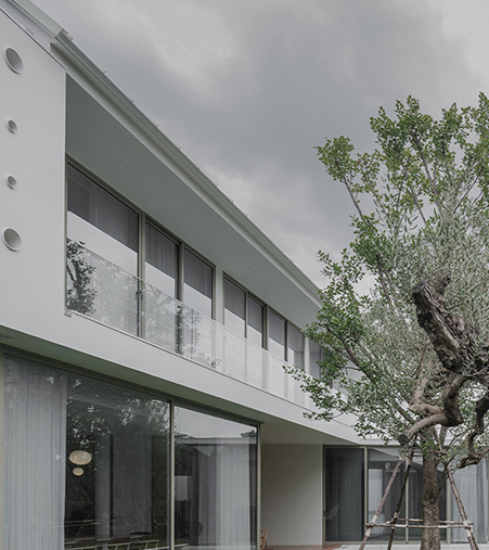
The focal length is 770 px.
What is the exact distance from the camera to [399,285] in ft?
22.7

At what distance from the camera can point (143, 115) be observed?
10.2 m

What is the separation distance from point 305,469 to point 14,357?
45.3 ft

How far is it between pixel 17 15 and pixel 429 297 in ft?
18.3

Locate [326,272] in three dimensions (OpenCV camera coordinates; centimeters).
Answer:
(136, -3, 1260)

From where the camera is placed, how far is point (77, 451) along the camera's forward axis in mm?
9810

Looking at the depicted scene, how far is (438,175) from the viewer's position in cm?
1149

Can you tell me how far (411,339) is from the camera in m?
10.8

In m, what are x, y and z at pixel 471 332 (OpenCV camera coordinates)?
(1.89, 0.48, 6.26)

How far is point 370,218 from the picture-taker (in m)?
11.6

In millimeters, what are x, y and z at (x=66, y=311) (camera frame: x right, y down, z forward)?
(-2026, 433, 8913)

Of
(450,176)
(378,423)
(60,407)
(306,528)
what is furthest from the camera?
(306,528)

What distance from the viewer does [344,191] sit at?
14.0 metres

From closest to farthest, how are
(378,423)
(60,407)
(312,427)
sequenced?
1. (60,407)
2. (378,423)
3. (312,427)

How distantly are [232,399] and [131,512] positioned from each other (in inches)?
120

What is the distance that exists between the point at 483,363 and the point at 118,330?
16.8 feet

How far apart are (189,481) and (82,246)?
16.1 feet

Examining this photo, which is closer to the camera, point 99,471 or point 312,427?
point 99,471

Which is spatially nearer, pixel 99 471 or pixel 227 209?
pixel 99 471

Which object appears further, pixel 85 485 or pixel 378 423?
pixel 378 423

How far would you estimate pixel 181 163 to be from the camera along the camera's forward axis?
11301 mm

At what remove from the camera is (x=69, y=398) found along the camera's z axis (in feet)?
32.5

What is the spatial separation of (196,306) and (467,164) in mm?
5728
